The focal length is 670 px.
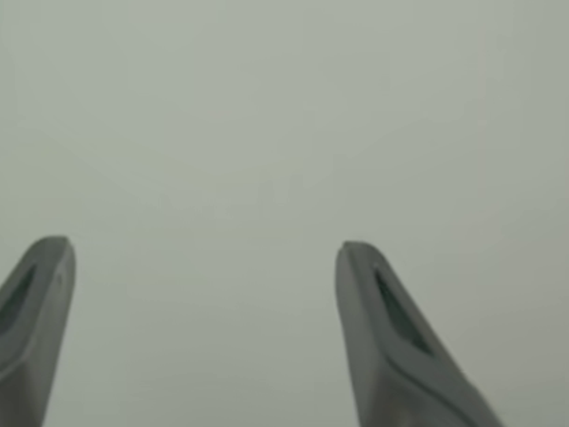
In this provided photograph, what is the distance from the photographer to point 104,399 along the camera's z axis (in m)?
0.69

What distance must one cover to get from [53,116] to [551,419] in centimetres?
57.3

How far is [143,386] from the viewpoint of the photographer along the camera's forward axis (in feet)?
2.25

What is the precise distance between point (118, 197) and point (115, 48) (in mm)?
141

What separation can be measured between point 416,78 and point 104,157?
0.30m

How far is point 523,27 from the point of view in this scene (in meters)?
0.59

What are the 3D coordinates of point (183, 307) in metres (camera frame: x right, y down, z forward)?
(-0.104, 0.095, 0.663)

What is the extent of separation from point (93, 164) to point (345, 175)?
24.1 centimetres

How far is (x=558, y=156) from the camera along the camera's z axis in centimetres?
61.9

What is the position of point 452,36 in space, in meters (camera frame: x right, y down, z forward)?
(0.142, -0.154, 0.595)

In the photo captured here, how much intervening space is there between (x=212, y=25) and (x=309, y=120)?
12.3 centimetres

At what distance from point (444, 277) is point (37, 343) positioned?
595 mm

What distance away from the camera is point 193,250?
64.7cm

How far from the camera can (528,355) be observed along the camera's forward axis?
2.194 ft

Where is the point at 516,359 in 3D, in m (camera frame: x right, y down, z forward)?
(0.222, 0.142, 0.670)

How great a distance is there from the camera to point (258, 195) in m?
0.63

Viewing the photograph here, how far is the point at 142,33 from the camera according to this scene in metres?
0.60

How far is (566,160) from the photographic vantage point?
619mm
